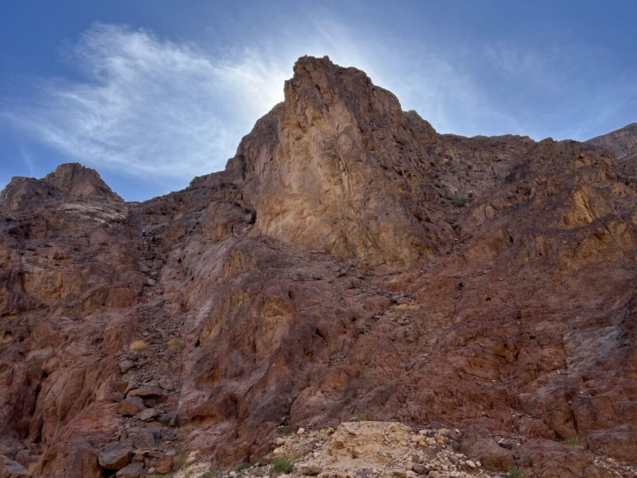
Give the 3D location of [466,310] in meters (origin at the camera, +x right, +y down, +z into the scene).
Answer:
(4.81, 2.33, 16.17)

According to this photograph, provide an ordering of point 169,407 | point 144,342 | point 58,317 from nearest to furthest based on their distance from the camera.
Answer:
point 169,407, point 144,342, point 58,317

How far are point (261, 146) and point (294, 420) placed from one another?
26100mm

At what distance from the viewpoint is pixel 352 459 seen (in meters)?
10.9

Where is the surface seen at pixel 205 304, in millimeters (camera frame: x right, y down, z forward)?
(-5166, 2982, 22947)

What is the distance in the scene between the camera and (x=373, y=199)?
77.5 feet

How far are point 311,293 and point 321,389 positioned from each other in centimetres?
515

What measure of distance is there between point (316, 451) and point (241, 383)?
214 inches

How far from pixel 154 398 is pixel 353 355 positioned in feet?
24.4

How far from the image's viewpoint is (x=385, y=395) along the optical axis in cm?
1317

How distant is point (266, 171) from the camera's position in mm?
30768

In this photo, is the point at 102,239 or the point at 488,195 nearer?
the point at 488,195

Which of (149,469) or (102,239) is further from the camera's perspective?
(102,239)

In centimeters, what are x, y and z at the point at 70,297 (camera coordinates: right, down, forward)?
(-1308, 306, 2638)

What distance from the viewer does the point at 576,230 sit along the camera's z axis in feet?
57.0

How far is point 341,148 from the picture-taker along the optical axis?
2621 cm

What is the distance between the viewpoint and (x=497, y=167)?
31.6 metres

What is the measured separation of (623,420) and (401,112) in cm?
2596

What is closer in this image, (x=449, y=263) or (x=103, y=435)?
(x=103, y=435)

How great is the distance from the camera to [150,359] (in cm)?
1985

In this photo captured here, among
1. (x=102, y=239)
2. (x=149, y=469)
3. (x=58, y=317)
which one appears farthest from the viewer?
(x=102, y=239)

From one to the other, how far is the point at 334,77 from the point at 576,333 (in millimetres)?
21960

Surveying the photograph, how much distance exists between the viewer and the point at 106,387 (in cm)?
1831
